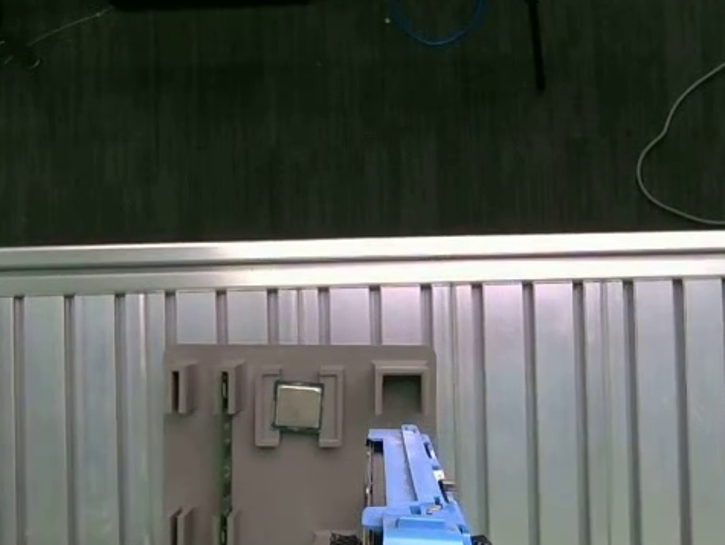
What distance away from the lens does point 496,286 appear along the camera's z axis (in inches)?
18.46

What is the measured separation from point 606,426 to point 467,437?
0.109 metres

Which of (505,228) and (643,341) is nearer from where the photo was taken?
(643,341)

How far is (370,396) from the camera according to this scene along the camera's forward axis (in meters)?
0.454

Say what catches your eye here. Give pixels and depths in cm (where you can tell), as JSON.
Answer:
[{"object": "grey fixture plate", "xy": [333, 498], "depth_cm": 44.8}, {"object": "disk", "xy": [408, 486]}]

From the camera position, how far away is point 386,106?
132.3 cm

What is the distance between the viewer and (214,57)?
1.334 m

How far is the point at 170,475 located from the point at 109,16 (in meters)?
1.208

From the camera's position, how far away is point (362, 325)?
1.531 feet

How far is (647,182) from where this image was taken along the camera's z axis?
1.310 m

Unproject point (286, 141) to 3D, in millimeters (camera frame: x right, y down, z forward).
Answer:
(-163, -281, 1318)

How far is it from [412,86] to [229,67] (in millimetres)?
398

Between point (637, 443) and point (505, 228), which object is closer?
point (637, 443)

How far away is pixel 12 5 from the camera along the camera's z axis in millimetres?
1346

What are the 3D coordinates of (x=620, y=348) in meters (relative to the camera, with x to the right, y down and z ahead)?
(0.202, 0.060, 0.464)

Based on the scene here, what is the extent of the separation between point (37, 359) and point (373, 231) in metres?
0.891

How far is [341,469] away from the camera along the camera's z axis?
44.9 centimetres
